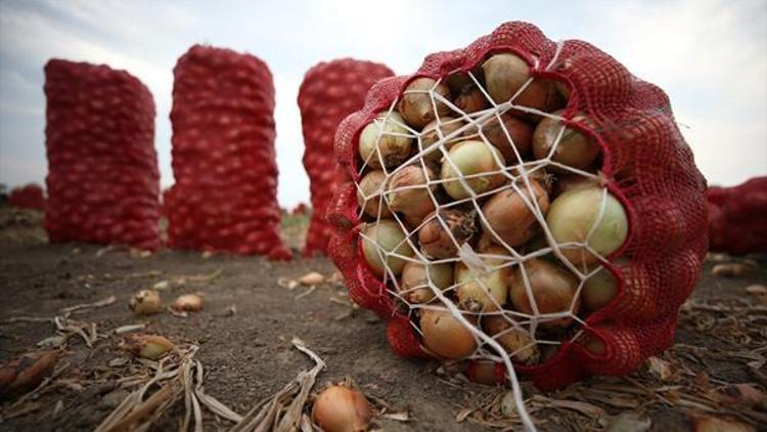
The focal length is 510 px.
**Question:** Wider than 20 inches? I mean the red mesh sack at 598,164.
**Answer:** Nope

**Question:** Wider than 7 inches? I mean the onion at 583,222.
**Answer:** Nope

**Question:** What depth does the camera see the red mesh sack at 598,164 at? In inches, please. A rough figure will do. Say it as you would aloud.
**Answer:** Twenty-one inches

